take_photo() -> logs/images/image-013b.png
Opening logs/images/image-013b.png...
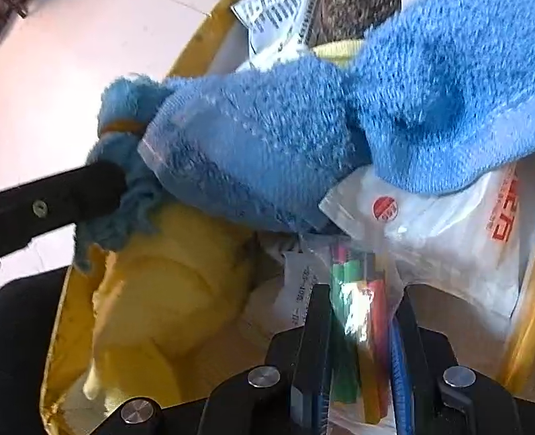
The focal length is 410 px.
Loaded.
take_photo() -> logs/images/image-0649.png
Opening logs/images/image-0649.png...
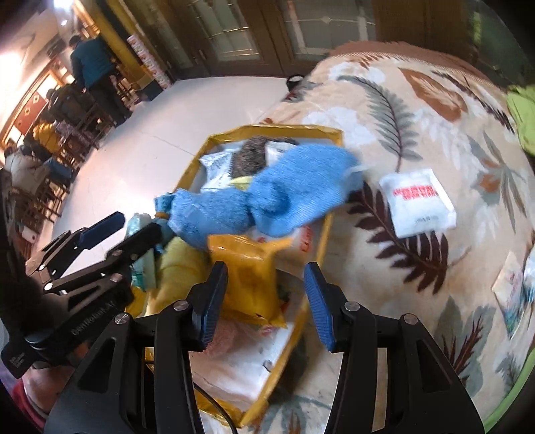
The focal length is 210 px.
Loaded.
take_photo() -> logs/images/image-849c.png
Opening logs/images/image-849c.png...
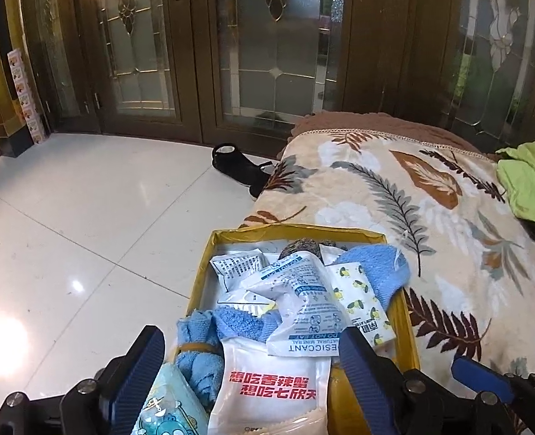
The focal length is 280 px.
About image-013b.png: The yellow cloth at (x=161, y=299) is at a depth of 147 mm.
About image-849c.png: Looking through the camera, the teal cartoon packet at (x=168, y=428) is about 129 mm away.
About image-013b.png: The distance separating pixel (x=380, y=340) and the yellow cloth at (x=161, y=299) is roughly 82 mm.
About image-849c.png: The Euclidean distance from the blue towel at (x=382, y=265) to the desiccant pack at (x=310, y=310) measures 101 mm.
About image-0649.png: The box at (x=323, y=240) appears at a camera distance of 145 mm.
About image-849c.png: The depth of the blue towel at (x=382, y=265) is 227 mm.
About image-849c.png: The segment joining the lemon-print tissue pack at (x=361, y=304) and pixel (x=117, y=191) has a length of 1194 mm.
